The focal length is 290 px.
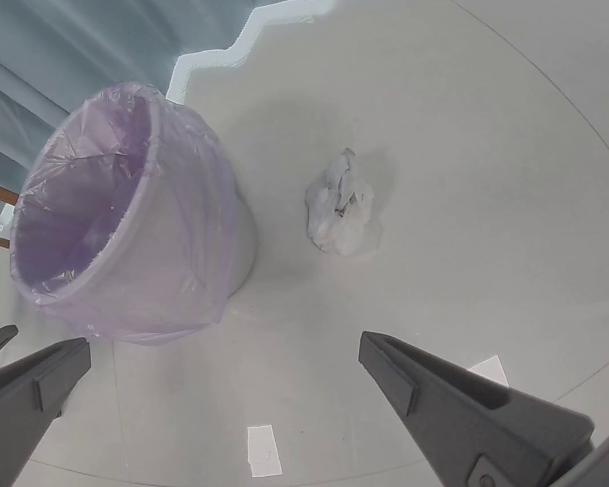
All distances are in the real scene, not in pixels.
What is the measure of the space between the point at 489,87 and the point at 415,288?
0.970 ft

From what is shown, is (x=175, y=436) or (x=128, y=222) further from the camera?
(x=175, y=436)

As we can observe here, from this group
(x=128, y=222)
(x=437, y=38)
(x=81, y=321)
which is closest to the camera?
(x=128, y=222)

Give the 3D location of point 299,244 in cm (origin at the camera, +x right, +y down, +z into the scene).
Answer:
(-0.6, 0.1, 38.4)

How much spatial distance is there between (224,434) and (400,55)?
0.596 metres

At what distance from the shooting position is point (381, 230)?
359 mm

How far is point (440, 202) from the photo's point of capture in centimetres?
34.6

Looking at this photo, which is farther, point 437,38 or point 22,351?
point 22,351

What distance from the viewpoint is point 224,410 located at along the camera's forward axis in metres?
0.347

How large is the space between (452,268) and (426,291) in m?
0.039

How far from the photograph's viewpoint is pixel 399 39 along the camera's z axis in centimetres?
42.0

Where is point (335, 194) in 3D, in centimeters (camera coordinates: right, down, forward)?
(3.3, -5.0, 30.8)

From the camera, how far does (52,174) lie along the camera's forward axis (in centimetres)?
24.8

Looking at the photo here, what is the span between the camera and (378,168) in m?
0.381

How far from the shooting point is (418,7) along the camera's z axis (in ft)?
1.395

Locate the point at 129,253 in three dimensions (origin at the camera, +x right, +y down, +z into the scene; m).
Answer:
(-0.116, 0.010, 0.176)

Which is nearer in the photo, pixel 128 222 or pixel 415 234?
pixel 128 222

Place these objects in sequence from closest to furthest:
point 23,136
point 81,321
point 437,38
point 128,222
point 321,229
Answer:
point 128,222 → point 81,321 → point 321,229 → point 437,38 → point 23,136

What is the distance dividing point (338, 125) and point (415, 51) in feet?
0.602

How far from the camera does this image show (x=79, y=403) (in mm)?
410

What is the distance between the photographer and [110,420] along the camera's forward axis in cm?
38.4

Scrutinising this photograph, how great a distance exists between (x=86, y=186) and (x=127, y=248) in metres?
0.189

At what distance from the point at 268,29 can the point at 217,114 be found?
0.226 metres
